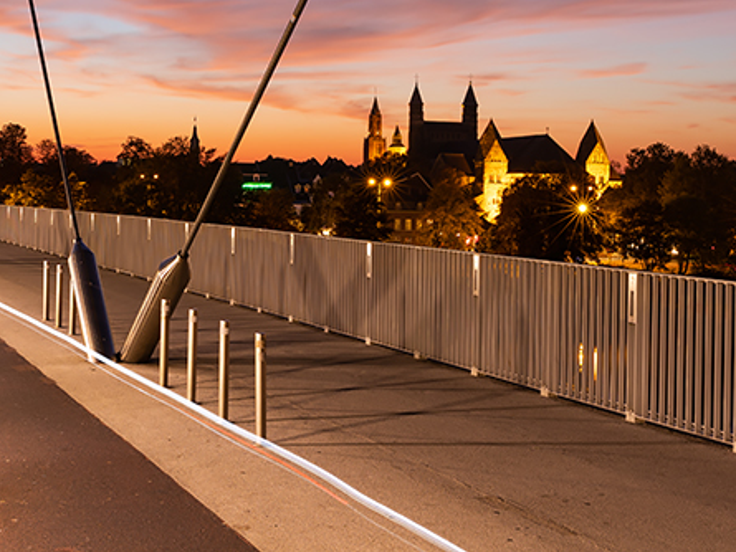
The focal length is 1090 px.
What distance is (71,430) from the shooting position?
974 centimetres

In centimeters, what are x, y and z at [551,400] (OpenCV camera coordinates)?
(187, 129, 1197)

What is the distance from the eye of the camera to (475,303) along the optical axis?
44.1 feet

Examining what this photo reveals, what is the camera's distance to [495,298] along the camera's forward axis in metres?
13.1

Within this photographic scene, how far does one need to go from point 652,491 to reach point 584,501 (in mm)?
657

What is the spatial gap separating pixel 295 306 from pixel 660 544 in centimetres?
1148

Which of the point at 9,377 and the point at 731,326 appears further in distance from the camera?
the point at 9,377

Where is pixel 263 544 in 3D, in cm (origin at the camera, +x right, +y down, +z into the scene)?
(-65, 164, 677)

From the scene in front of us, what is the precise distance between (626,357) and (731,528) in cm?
356

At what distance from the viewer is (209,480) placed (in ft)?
26.9

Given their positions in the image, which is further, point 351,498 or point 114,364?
point 114,364

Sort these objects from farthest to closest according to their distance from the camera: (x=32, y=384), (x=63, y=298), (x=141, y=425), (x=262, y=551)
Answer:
(x=63, y=298) > (x=32, y=384) > (x=141, y=425) > (x=262, y=551)

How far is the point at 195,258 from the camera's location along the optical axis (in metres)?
22.4

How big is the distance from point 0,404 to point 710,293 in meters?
6.87

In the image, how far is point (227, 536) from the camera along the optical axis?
6907 mm

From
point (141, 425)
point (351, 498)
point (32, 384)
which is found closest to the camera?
point (351, 498)

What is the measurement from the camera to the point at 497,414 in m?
11.1

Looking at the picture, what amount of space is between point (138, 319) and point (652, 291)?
595cm

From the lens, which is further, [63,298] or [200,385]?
[63,298]

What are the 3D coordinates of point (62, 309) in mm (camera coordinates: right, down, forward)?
(-5304, 611, 18444)

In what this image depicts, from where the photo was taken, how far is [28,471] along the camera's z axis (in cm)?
829

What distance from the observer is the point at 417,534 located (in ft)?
23.3

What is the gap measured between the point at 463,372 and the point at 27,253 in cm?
2338
